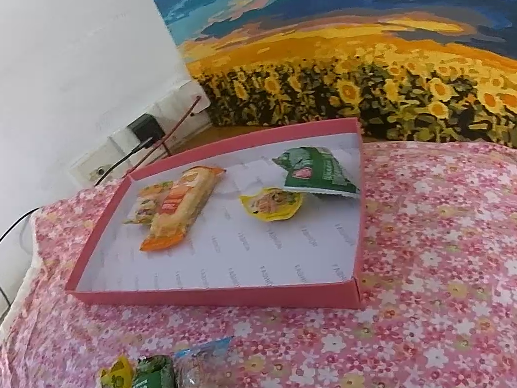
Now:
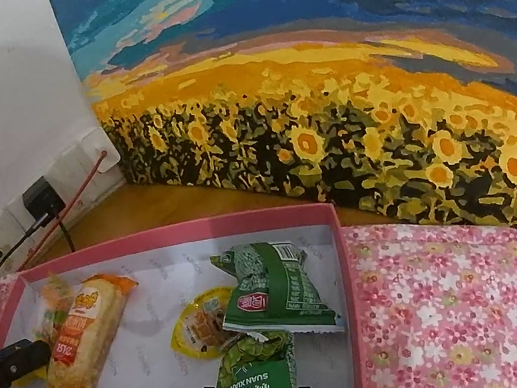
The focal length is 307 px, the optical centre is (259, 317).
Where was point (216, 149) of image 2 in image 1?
[286, 97]
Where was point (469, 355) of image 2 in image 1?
[451, 212]
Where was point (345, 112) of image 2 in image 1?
[371, 69]
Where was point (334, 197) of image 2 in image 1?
[370, 129]
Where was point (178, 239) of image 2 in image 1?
[257, 143]
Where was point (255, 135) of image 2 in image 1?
[313, 86]
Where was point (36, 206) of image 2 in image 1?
[142, 132]
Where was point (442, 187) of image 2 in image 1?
[441, 118]
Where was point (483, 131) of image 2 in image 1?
[462, 76]
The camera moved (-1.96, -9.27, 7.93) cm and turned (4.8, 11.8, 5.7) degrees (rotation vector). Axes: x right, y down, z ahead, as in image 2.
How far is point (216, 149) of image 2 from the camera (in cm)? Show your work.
In image 1: (286, 97)
Lens distortion: too large to triangulate
Estimated depth ≈ 25.4 cm
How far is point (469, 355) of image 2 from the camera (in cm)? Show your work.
In image 1: (451, 212)
Lens distortion: too large to triangulate
Estimated depth ≈ 13.3 cm
